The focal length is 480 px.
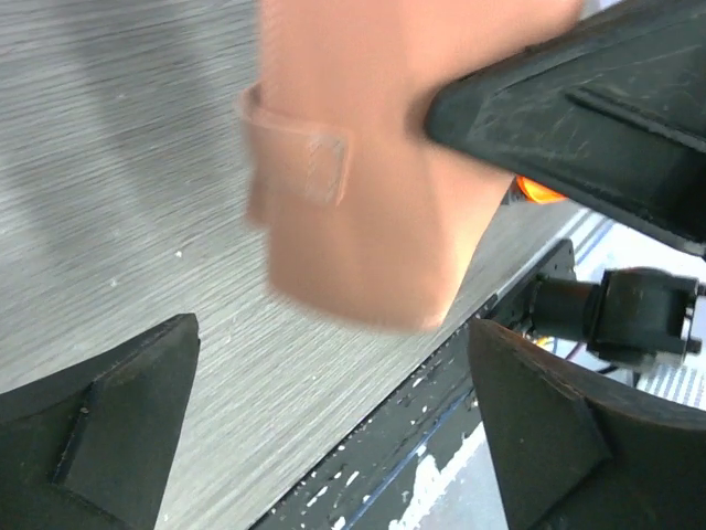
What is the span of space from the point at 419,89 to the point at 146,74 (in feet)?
0.51

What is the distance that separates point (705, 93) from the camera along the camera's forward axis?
12.1 centimetres

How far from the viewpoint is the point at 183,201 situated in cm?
24.0

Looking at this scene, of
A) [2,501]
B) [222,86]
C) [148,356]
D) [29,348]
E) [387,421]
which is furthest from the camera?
[387,421]

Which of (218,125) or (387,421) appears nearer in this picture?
(218,125)

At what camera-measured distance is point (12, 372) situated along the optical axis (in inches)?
7.68

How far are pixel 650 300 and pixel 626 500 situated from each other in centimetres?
40.1

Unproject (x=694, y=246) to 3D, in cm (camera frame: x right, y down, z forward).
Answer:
(8.8, -0.5, 12.5)

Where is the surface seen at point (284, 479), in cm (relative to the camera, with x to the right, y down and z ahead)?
(-4.5, 13.8, 30.5)

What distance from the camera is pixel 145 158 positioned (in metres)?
0.23

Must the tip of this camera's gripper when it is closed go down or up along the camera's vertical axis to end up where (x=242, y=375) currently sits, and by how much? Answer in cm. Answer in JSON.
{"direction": "down", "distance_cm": 4.6}

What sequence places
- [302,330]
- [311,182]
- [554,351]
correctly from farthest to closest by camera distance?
[554,351]
[302,330]
[311,182]

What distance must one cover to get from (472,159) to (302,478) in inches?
10.20

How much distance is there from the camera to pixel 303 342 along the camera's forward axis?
0.30 metres

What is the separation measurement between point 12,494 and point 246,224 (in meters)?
0.21

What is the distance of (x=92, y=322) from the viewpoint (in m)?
0.21

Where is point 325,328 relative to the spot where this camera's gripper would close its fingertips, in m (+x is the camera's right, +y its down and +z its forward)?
(-0.011, 0.024, 0.168)

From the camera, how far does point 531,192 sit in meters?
0.45

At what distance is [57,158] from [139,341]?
129 millimetres

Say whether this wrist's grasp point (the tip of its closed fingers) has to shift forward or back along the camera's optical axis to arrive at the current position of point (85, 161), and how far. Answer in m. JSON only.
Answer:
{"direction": "forward", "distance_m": 0.058}

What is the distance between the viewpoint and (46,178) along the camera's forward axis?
19.7 centimetres

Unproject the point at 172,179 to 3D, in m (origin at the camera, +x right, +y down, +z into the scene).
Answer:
(-0.090, -0.043, 0.235)

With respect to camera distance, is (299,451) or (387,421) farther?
(387,421)

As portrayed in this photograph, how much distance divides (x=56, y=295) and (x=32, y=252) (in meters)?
0.02

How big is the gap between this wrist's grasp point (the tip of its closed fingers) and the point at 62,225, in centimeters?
13.6

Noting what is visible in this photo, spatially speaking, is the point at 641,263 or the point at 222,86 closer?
the point at 222,86

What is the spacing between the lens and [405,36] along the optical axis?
0.12 m
